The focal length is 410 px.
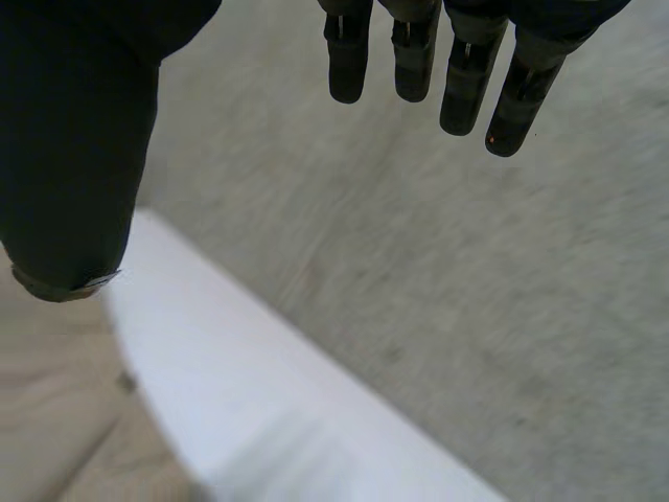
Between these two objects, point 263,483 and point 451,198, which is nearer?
point 263,483

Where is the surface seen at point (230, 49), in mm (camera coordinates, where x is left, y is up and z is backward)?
(188, 371, -768)

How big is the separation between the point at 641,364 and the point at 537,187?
0.27m

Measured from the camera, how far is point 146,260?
61.1 cm

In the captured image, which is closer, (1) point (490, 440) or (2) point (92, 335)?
(2) point (92, 335)

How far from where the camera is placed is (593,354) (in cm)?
55.4

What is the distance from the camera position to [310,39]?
70.7 cm

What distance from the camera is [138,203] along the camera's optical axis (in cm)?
80.8

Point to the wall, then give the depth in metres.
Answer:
(469, 293), 0.613 metres

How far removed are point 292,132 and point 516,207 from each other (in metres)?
0.39

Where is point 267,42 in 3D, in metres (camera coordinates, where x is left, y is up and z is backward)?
(0.115, 0.370, -0.739)

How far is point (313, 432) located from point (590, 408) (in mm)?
384

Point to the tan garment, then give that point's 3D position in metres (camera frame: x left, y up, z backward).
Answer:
(52, 429), at (0.207, -0.135, -0.303)

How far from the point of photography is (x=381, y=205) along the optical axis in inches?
26.10

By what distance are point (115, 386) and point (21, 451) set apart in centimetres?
9.3

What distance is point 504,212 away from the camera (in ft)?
1.95

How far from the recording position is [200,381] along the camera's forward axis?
0.44m

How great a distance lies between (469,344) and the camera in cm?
61.3

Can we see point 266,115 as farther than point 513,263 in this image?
Yes
